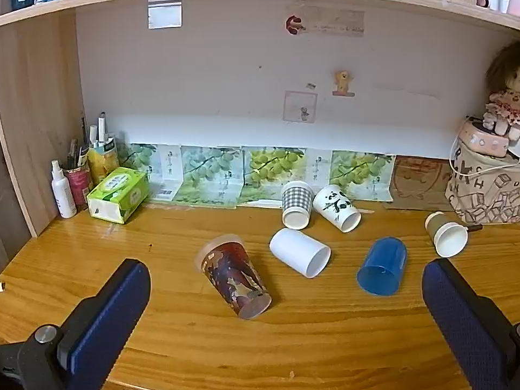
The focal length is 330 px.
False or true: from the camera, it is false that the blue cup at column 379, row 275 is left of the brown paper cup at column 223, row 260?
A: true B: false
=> A
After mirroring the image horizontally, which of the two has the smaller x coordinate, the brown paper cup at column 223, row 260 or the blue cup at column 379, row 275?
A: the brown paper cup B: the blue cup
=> B
